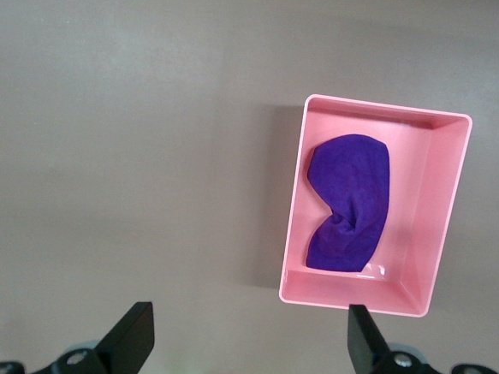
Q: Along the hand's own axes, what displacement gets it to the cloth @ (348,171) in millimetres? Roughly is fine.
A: Right by 137 mm, up by 45 mm, forward by 400 mm.
